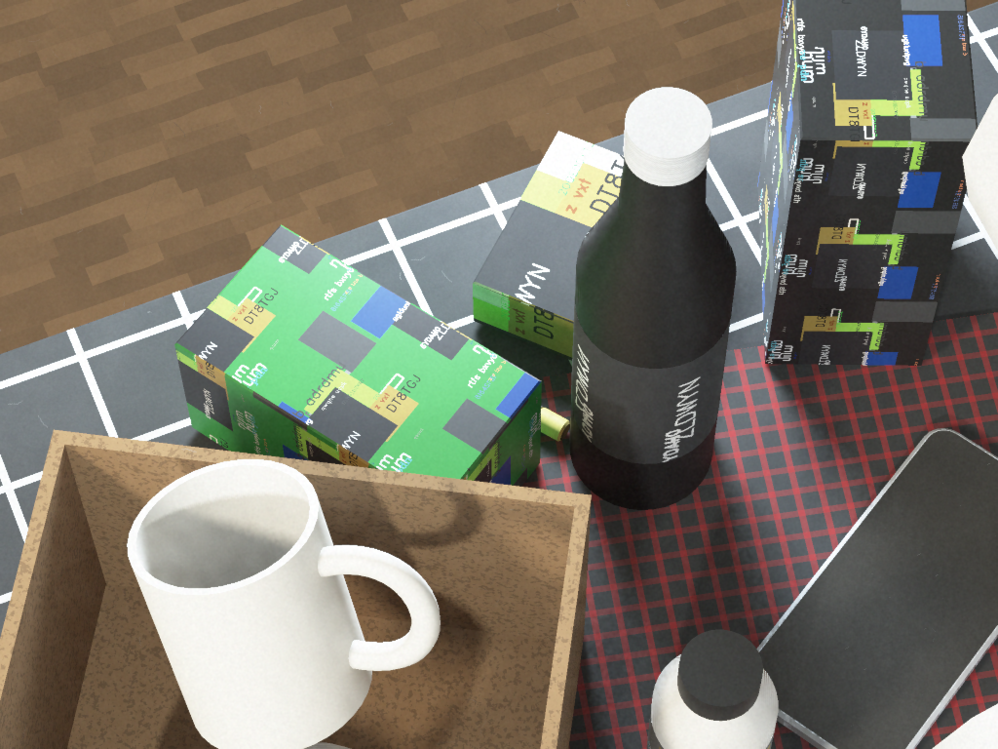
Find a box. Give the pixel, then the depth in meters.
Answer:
(863,177), 1.026 meters

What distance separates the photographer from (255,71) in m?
2.38

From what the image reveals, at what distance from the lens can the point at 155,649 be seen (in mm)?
1079

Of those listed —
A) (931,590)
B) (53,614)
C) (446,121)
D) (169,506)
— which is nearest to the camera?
(169,506)

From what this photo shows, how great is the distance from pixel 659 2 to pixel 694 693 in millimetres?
1522

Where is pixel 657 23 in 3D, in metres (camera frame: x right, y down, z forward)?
(0.141, -0.312, 2.400)

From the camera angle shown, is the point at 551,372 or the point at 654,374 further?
the point at 551,372

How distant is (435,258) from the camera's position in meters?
1.18

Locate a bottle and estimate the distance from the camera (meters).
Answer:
(713, 697), 0.958 meters

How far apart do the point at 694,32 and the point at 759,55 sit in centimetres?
6.2

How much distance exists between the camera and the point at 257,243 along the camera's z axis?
228.4cm

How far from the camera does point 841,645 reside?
1.07 meters

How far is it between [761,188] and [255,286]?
23.3cm

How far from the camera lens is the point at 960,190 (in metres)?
1.03

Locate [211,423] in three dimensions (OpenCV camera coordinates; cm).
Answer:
(-11.9, 2.0, 111.6)

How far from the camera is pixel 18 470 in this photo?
1.13 m

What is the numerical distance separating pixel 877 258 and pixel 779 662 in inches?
6.50

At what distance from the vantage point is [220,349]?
1.07m

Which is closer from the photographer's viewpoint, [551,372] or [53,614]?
[53,614]
